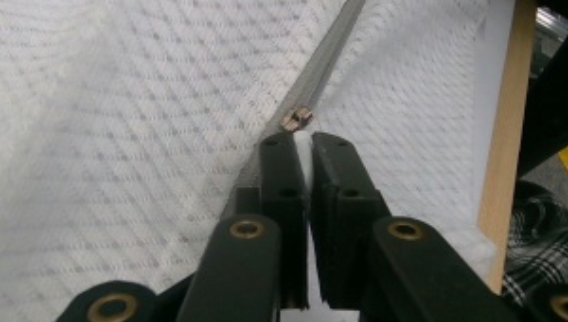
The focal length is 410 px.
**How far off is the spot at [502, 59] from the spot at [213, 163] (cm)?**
18.8 centimeters

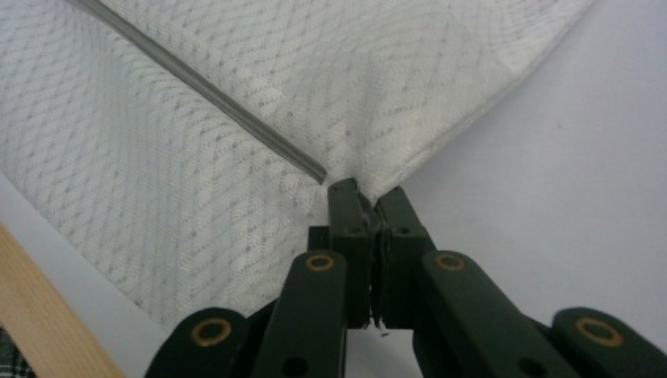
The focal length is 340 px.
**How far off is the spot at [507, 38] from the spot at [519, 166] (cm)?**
5.6 centimeters

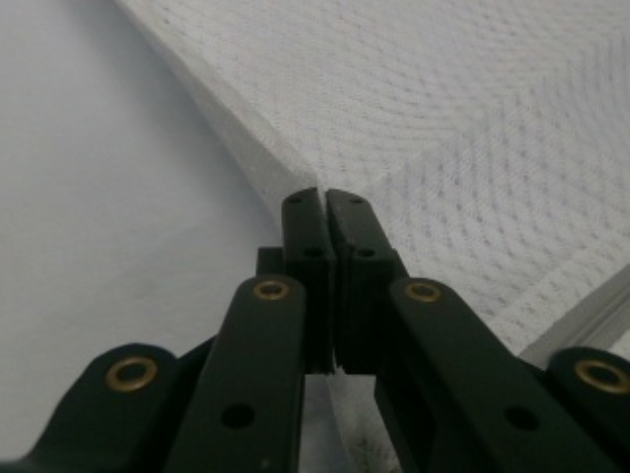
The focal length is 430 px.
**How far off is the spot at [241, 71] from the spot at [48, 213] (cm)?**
8.4 centimeters

